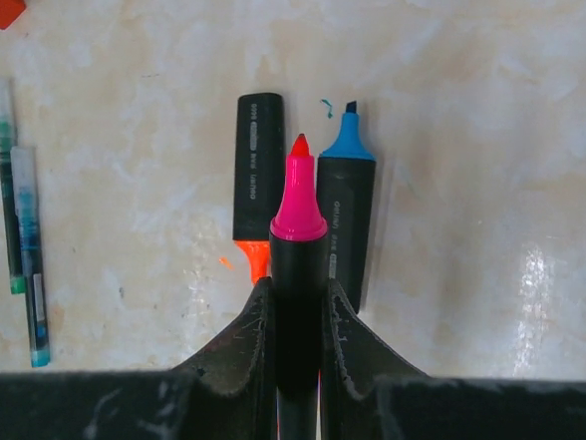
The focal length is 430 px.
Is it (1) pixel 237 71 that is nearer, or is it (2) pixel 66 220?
(1) pixel 237 71

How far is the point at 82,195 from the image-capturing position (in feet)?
0.900

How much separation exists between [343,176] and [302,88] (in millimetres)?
56

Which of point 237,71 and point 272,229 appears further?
point 237,71

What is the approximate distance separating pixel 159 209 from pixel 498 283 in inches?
7.24

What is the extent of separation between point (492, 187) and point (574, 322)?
6.7 centimetres

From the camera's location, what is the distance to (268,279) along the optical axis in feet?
0.420

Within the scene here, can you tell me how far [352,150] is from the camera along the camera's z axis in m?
0.196

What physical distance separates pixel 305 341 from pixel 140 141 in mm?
189

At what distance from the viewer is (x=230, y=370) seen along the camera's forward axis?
0.073 m

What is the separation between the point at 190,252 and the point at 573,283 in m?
0.190

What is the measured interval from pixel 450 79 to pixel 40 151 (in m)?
0.254

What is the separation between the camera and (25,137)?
29.2 centimetres

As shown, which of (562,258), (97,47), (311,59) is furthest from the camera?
(97,47)

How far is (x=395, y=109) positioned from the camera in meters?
0.202

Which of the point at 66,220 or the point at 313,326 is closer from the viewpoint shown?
the point at 313,326

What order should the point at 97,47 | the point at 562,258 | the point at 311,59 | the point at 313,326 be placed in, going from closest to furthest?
the point at 313,326 → the point at 562,258 → the point at 311,59 → the point at 97,47

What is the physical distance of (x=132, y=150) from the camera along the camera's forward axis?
0.260m

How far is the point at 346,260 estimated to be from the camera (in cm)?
19.9

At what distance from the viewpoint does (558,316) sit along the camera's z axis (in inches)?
6.98

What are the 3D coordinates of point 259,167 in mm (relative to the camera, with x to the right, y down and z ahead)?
(-16, -26, 213)

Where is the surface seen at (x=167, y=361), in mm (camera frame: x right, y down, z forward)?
(-72, 82, 252)

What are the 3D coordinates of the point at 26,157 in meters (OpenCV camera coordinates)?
(-0.171, -0.040, 0.285)
